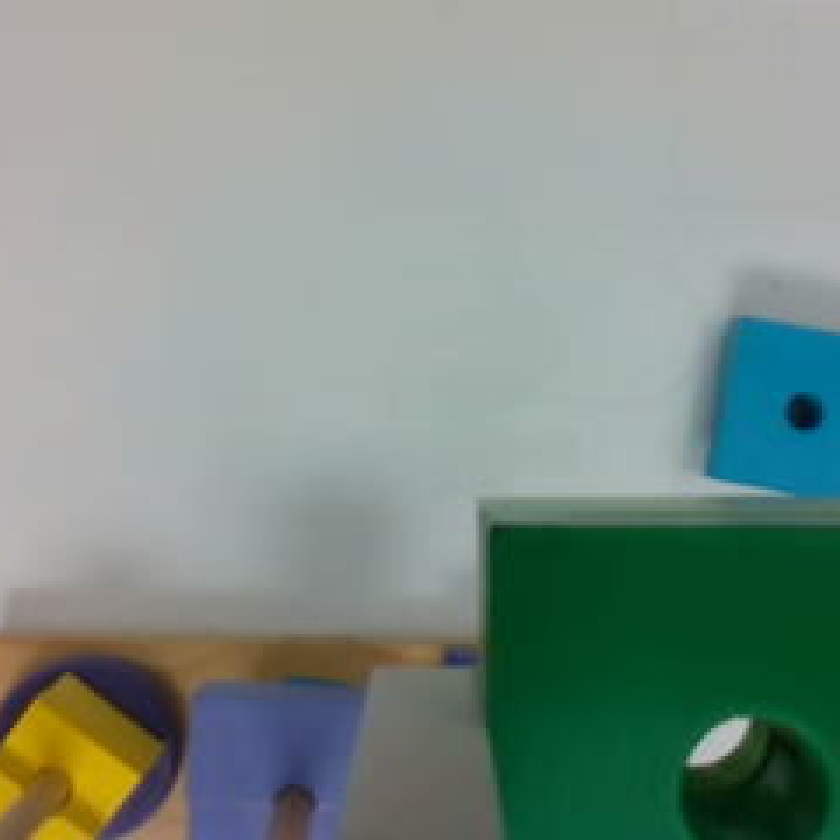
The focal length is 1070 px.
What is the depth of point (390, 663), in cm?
46.4
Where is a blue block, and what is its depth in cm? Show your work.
Pixel: (803, 393)
Opposite edges: (789, 490), (815, 331)
Span in the image = sqrt((815 - 789)^2 + (490 - 331)^2) = 161 px
Real span: about 6.9 cm
Distance from the camera = focal length * real span / span in the image = 1070 * 6.9 / 161 = 45.9 cm
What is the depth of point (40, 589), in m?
0.474
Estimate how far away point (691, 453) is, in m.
0.483
